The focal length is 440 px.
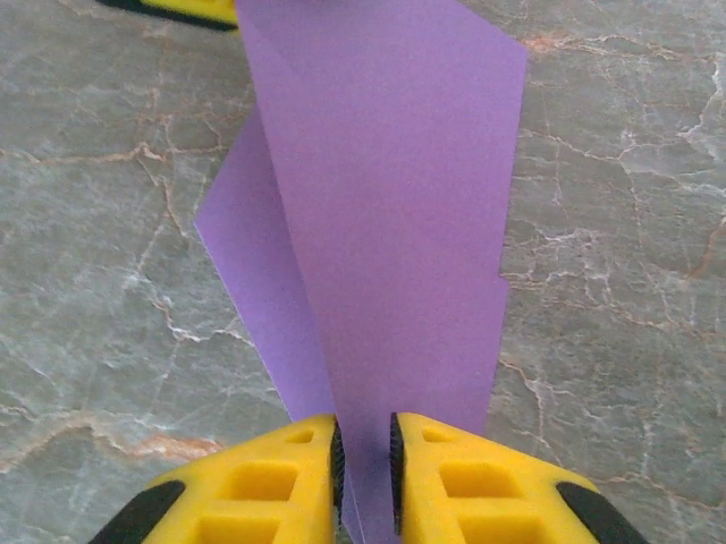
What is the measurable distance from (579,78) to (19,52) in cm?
23.1

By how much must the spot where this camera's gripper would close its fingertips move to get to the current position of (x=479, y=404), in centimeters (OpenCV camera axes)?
(2.7, -0.2, 1.6)

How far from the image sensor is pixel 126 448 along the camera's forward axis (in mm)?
112

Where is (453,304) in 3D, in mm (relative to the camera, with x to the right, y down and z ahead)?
(23, 10, 118)

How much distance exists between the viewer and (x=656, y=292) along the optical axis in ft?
0.391

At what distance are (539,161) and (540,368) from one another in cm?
6.8

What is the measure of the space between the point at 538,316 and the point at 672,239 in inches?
1.85

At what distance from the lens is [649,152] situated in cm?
14.0

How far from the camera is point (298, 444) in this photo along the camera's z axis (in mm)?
76

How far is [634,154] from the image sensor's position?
5.52 inches

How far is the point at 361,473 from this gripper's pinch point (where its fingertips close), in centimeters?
0.9

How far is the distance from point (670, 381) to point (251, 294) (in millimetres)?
112

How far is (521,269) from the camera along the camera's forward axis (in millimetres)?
125

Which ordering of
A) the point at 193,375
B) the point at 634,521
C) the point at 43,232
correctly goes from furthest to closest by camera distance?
the point at 43,232 → the point at 193,375 → the point at 634,521

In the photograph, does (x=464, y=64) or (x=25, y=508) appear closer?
(x=25, y=508)

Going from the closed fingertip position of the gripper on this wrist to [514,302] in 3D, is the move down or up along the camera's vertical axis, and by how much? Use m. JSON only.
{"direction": "up", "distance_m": 0.026}

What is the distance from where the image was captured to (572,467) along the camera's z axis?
102mm

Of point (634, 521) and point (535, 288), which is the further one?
point (535, 288)

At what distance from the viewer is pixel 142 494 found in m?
0.062

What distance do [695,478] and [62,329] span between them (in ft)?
0.552

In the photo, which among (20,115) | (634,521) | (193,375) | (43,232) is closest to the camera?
(634,521)

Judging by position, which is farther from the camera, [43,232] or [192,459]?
[43,232]

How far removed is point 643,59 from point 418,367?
14.2 centimetres

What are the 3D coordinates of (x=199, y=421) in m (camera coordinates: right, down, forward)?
(-0.043, 0.039, 0.114)

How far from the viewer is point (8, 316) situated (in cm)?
13.2

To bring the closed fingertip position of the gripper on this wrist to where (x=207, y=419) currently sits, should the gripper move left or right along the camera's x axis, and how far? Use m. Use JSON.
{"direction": "left", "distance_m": 0.042}

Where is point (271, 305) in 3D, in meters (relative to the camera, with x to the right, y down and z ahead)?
(-0.027, 0.010, 0.125)
